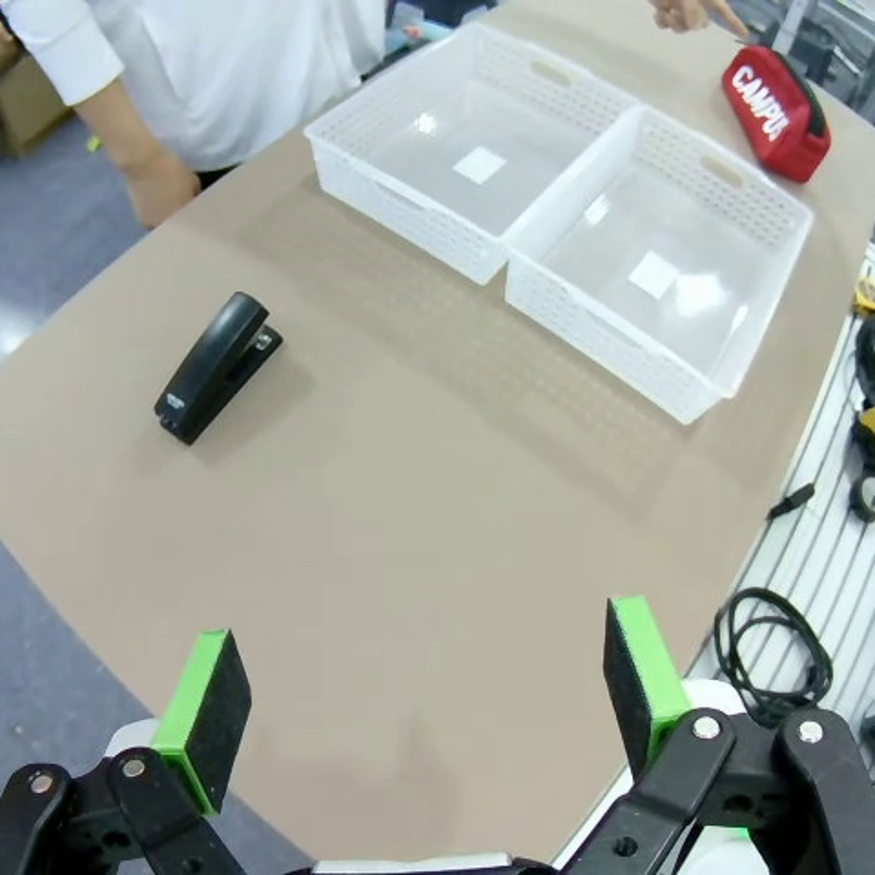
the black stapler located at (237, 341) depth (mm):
487
